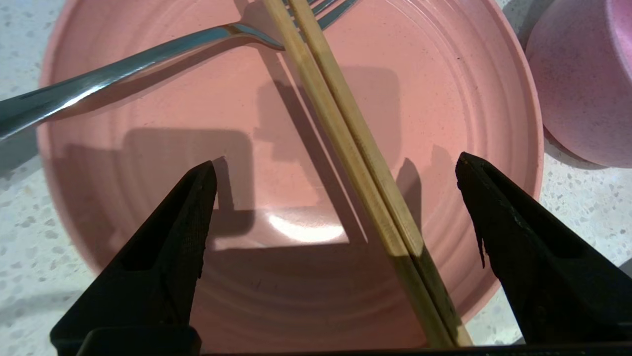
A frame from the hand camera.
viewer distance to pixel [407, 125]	7 inches
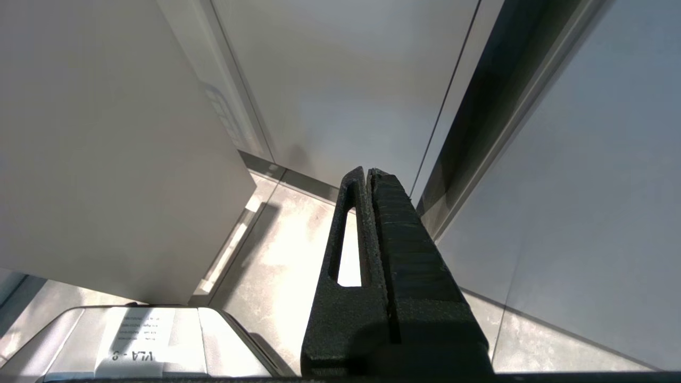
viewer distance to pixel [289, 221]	32 inches
